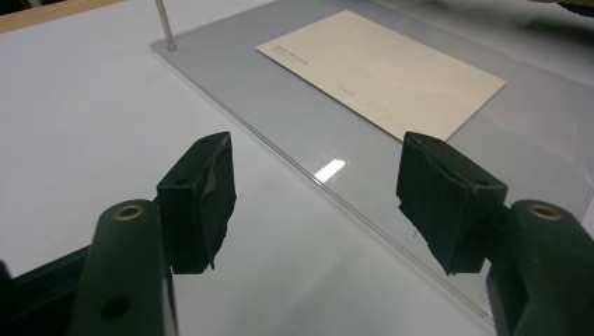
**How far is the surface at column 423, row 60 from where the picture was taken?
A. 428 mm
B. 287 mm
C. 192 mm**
B. 287 mm

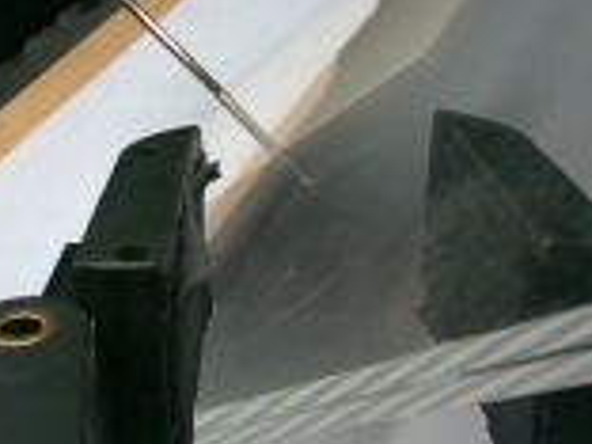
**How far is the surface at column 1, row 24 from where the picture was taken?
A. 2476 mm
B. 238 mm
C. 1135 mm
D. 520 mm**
A. 2476 mm

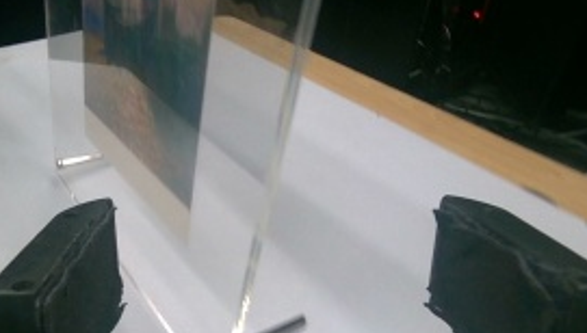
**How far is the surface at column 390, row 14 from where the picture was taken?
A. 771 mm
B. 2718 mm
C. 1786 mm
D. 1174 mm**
C. 1786 mm

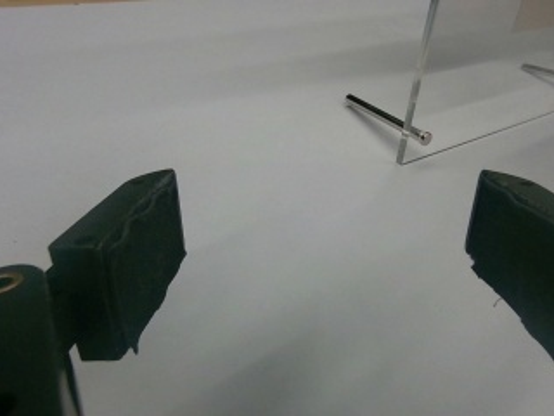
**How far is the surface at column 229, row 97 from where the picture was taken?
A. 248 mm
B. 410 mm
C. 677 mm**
A. 248 mm

